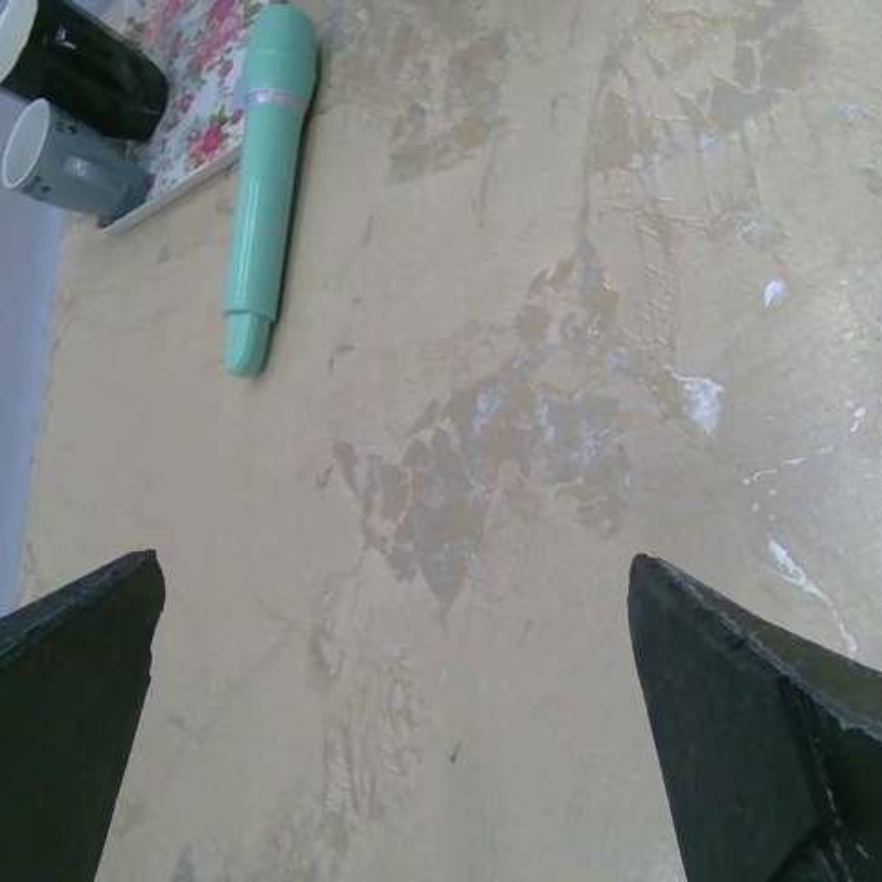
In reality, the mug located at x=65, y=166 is 5.9 centimetres wide.
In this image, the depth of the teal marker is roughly 47.9 centimetres.
